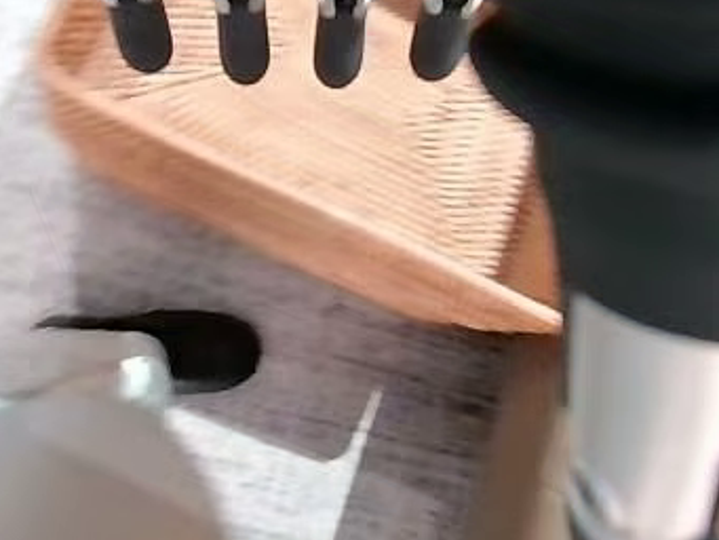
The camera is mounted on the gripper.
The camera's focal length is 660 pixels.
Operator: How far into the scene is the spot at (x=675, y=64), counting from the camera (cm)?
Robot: ~5.9 cm
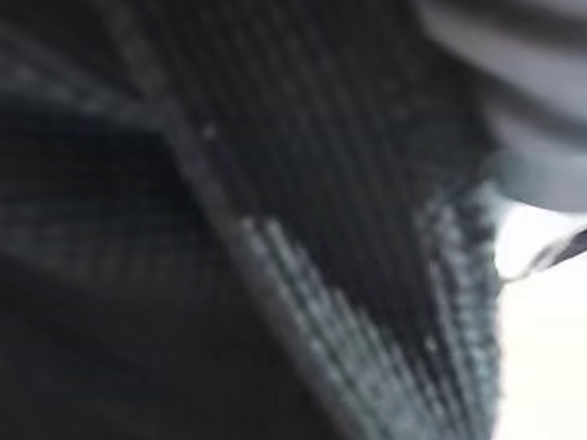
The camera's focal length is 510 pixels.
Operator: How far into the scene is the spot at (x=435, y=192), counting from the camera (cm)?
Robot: ~6.1 cm
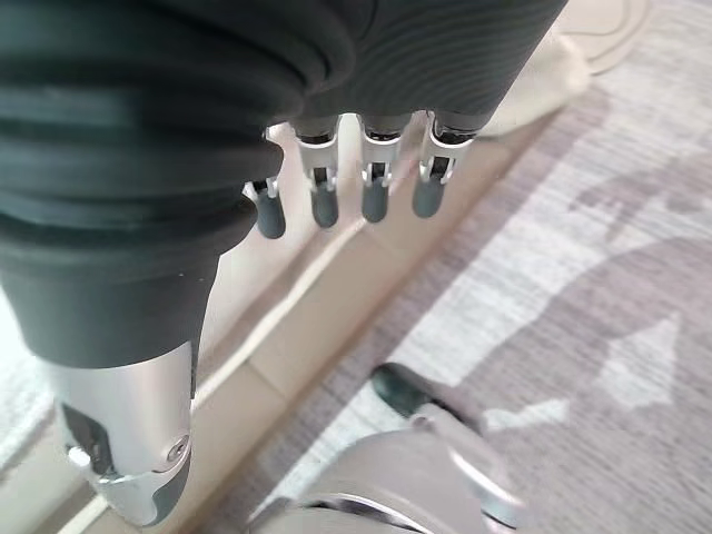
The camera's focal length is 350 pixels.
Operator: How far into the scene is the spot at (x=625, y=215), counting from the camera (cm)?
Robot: ~66.0 cm
